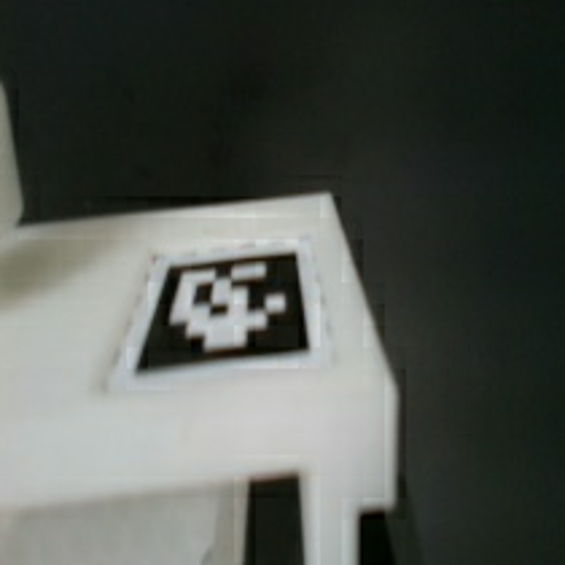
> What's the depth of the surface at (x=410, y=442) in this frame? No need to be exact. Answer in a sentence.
The surface at (x=410, y=442) lies at roughly 16 cm from the camera.
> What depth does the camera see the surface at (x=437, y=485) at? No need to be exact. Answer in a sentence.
In this image, the depth of the surface at (x=437, y=485) is roughly 16 cm.
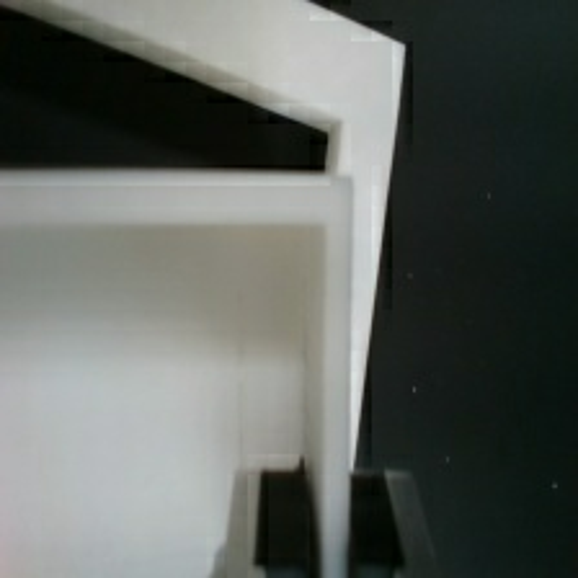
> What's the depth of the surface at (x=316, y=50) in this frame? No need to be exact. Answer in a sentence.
The surface at (x=316, y=50) lies at roughly 15 cm from the camera.
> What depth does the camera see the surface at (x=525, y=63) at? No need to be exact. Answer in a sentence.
In this image, the depth of the surface at (x=525, y=63) is roughly 19 cm.
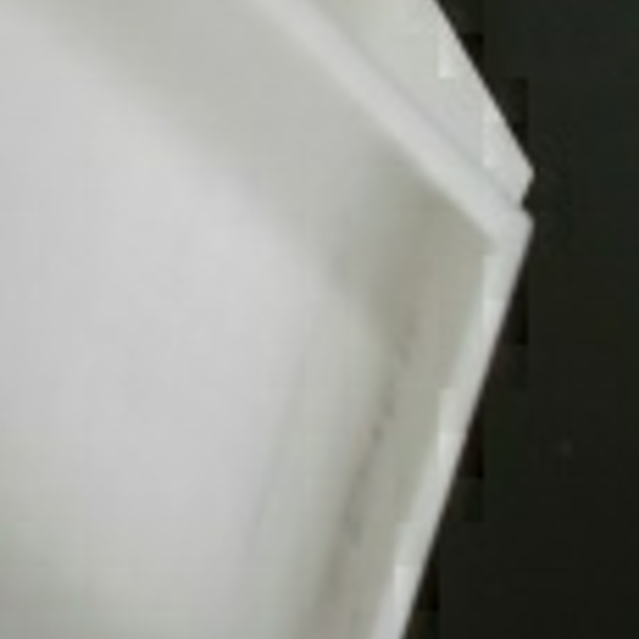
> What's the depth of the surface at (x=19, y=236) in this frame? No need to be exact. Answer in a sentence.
The surface at (x=19, y=236) lies at roughly 14 cm from the camera.
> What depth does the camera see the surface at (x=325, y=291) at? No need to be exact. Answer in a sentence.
In this image, the depth of the surface at (x=325, y=291) is roughly 15 cm.
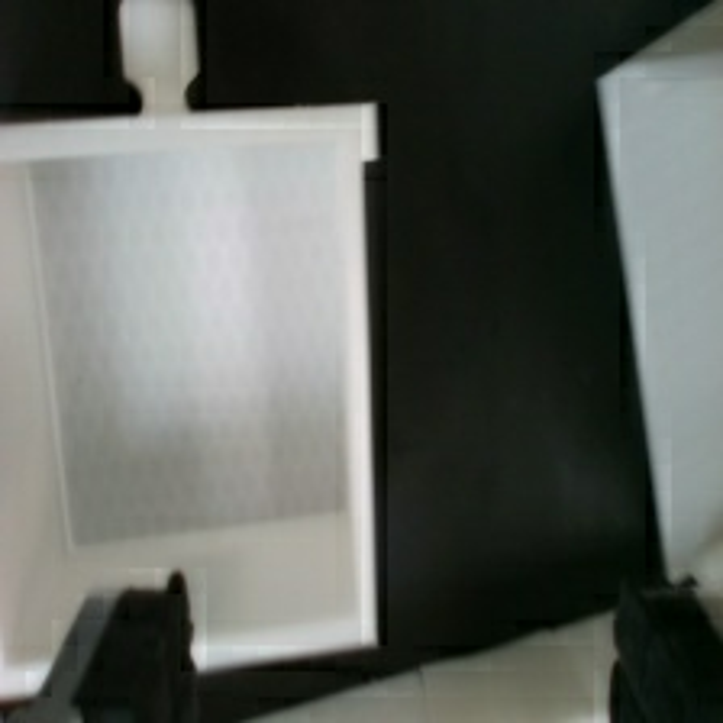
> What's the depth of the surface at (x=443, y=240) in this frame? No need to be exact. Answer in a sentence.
The surface at (x=443, y=240) lies at roughly 18 cm from the camera.
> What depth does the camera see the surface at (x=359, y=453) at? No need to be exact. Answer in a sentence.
In this image, the depth of the surface at (x=359, y=453) is roughly 14 cm.
